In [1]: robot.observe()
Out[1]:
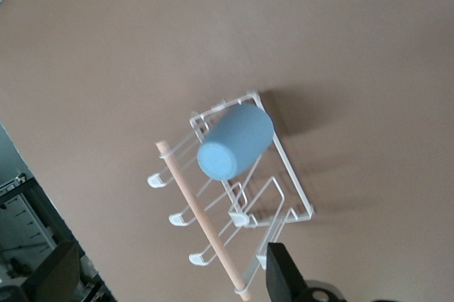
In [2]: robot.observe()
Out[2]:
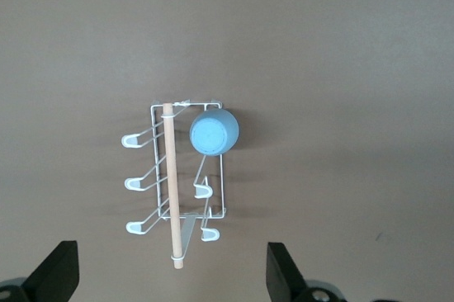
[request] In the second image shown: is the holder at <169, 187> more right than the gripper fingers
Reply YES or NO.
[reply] NO
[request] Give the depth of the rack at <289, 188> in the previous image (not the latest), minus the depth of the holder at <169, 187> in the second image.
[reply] 7.4 centimetres
